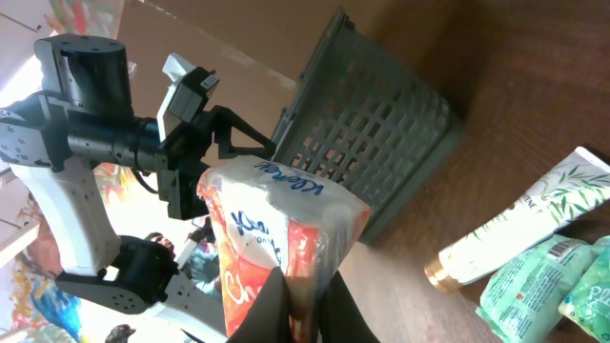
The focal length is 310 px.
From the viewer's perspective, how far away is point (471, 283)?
36.4 cm

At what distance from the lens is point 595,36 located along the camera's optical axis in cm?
37.3

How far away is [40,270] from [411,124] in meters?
4.300

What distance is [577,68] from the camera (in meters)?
0.376

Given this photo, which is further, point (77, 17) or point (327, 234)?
point (77, 17)

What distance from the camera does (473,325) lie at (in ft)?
1.152

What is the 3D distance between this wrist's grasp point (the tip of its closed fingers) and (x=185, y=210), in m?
0.235

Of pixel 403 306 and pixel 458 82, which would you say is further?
pixel 458 82

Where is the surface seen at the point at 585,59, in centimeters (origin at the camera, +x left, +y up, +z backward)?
(-34.2, 13.4, -37.0)

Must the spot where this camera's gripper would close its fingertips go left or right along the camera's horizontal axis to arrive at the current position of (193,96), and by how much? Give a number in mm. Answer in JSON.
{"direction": "left", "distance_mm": 96}

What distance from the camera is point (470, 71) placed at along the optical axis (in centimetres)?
59.3

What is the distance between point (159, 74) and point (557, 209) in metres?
0.896

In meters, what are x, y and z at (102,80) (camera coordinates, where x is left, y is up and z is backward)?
(0.190, 0.086, -0.292)

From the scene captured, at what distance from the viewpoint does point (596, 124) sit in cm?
32.4

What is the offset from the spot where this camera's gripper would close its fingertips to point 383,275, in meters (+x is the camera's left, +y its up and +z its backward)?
(-0.148, -0.156, -0.464)

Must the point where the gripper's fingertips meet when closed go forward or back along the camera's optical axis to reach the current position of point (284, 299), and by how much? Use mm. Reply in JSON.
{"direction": "back", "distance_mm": 21}

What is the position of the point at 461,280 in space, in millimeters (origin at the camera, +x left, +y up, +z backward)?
(-187, -129, -360)

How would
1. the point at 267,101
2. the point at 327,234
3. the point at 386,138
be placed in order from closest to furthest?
the point at 327,234 < the point at 386,138 < the point at 267,101

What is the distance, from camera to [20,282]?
3352mm

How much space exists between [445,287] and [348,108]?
11.12 inches

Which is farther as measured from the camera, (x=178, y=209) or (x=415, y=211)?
(x=415, y=211)

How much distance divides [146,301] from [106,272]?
0.236 feet

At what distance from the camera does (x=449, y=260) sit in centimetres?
35.9

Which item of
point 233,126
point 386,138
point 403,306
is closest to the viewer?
point 233,126

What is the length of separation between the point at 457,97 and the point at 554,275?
41.5 cm

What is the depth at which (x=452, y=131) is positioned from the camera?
525 mm

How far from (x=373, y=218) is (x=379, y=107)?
9.27 inches
